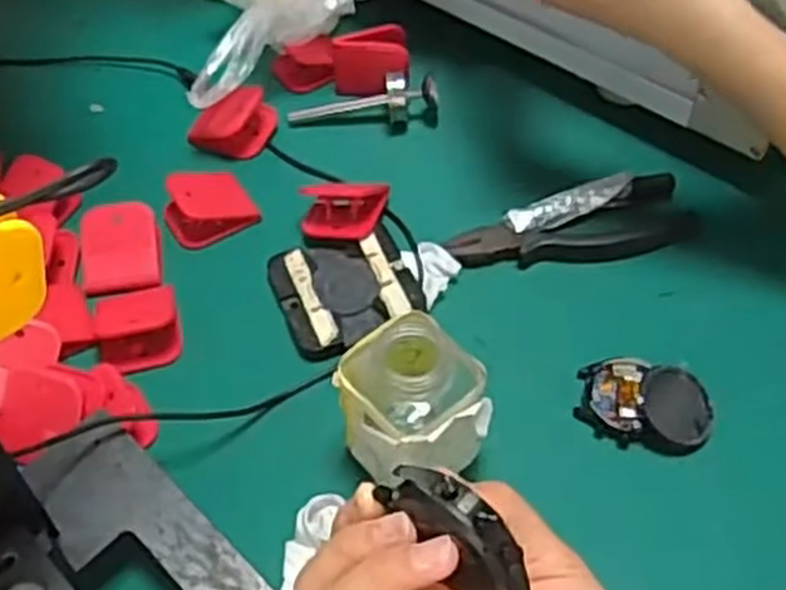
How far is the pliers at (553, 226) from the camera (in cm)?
56.1
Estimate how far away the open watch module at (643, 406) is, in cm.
47.9
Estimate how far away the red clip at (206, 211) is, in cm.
59.3
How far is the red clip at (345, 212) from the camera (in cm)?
57.4
